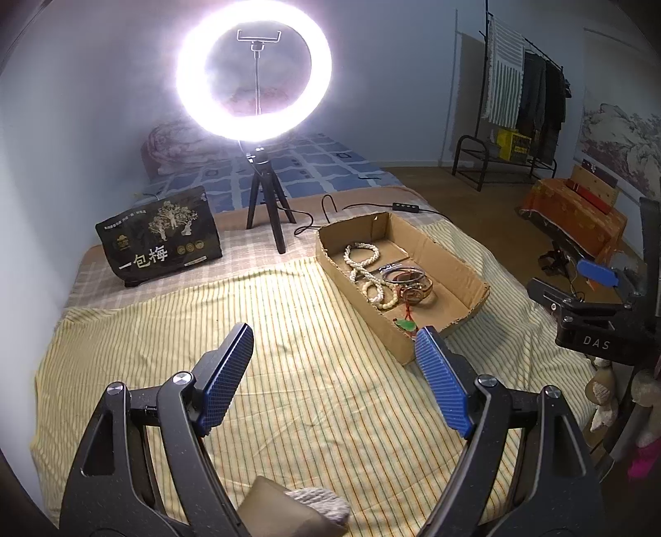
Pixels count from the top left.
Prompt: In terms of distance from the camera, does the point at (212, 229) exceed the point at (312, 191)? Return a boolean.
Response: False

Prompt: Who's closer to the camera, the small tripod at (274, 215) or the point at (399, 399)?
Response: The point at (399, 399)

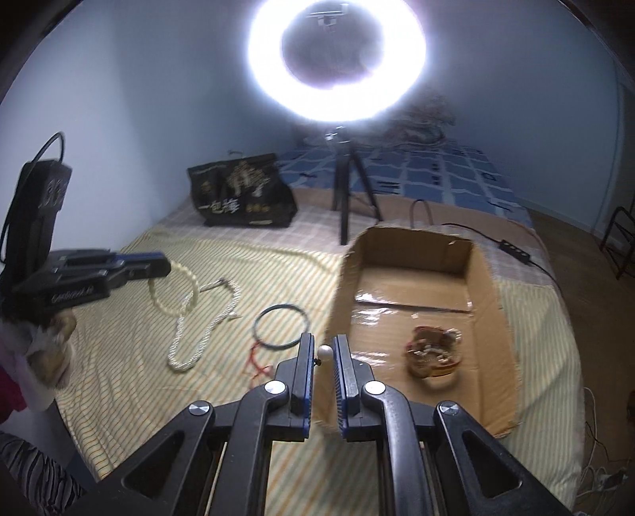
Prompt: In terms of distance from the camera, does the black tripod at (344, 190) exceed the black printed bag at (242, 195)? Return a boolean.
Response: False

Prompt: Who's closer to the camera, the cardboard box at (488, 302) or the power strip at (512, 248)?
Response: The cardboard box

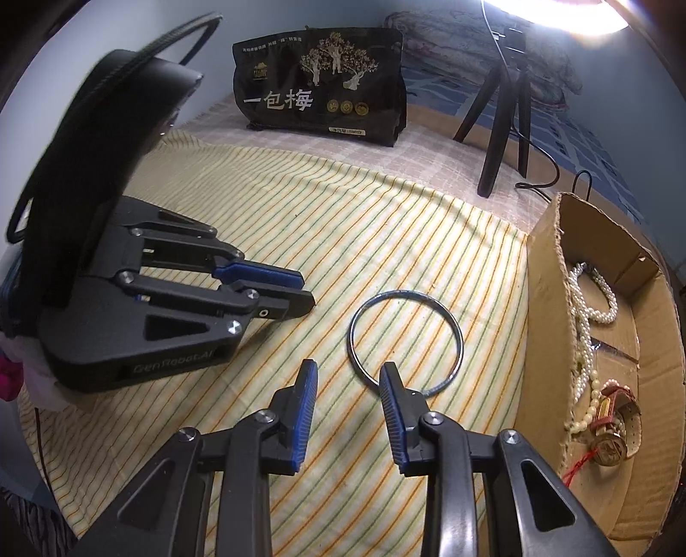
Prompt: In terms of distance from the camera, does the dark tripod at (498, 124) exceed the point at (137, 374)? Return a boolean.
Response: True

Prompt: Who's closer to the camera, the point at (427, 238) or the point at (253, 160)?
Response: The point at (427, 238)

